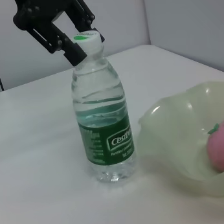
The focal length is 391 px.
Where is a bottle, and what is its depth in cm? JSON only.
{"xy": [106, 118], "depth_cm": 42.5}
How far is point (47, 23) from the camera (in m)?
0.393
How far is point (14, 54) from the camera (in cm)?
87.6
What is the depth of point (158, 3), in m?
0.836
